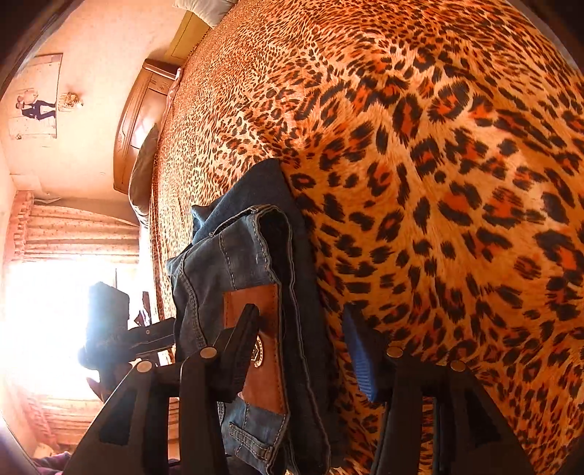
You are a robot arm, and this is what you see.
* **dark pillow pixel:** (144, 179)
